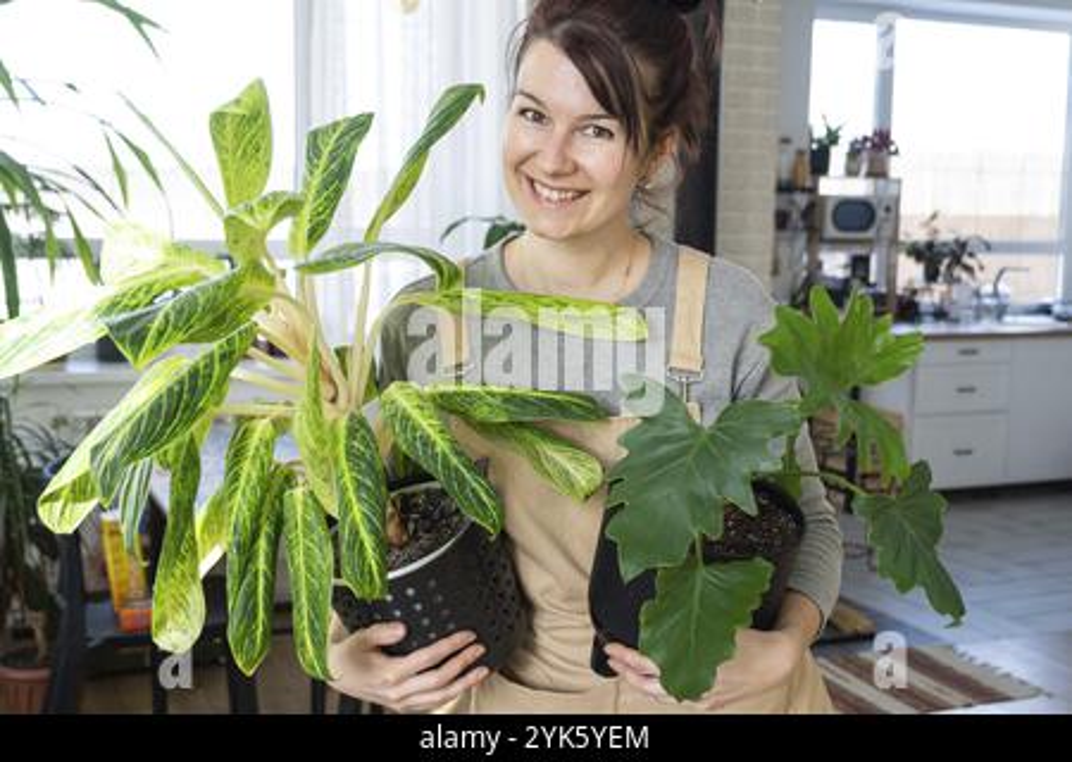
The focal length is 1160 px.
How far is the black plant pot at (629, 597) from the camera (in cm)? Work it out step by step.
Opposite edges: (589, 578), (788, 577)
Physical size ≈ 17.6 cm
Size in pixels = √((788 − 589)² + (578 − 577)²) = 199 px
Depth = focal length × physical size / size in pixels = 1160 × 17.6 / 199 = 102.6 cm
